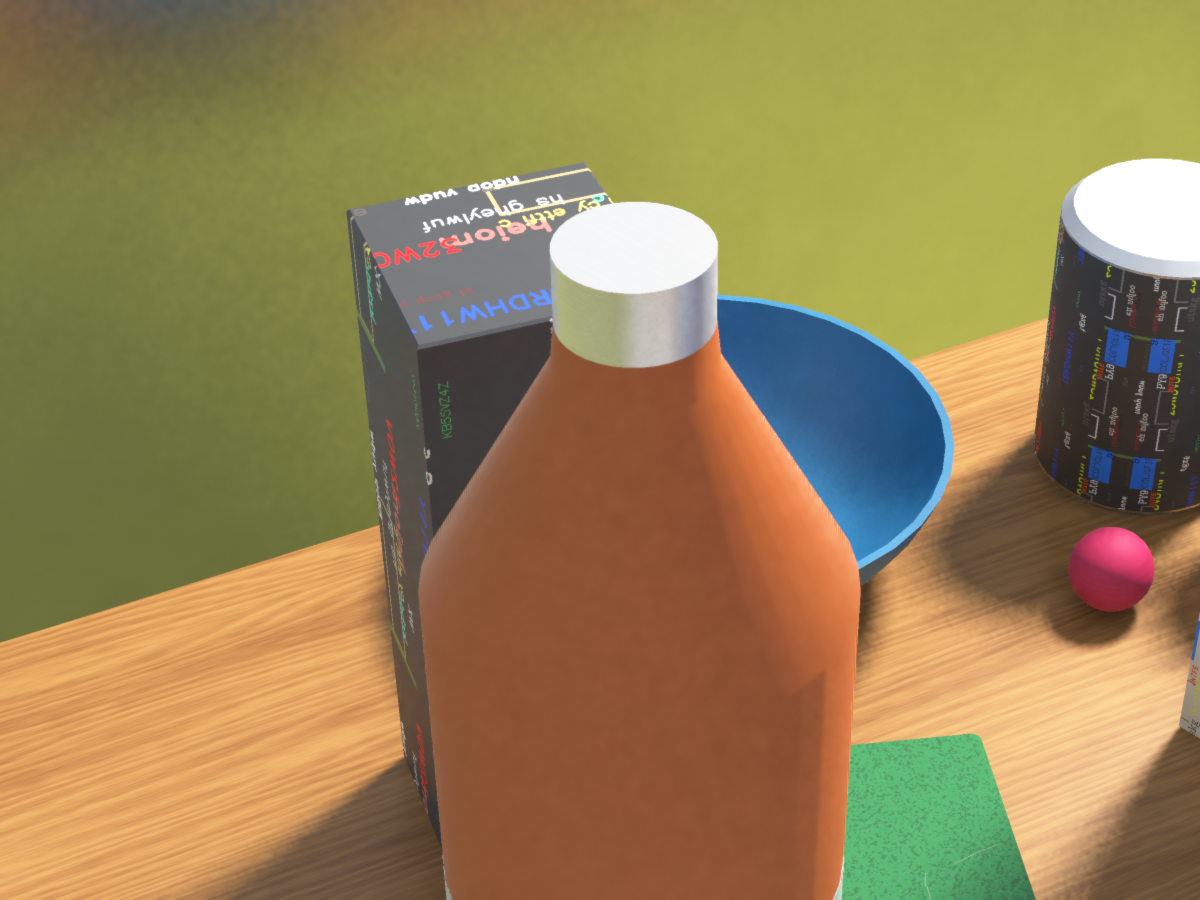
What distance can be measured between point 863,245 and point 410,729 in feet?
1.696

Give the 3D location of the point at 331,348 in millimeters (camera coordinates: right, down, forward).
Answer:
(-123, -46, 1047)

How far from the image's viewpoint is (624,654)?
1.376 ft

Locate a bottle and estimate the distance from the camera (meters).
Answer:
[640,610], 0.418 meters

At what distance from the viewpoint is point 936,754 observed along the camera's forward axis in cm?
68.9

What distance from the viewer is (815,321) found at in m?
0.848

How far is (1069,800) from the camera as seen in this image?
0.721m

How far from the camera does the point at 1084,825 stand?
0.713 meters

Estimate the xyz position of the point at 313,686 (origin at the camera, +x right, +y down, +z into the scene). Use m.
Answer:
(-0.096, 0.079, 0.770)

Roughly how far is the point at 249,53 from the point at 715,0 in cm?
21.9

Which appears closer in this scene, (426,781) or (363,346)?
(363,346)

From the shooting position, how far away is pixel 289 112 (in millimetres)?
968

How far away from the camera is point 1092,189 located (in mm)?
800

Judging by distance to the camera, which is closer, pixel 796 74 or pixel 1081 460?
pixel 1081 460

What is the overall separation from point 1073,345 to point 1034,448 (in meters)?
0.065

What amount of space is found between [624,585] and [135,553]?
683 millimetres

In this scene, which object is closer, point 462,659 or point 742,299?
point 462,659

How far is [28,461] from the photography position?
39.72 inches
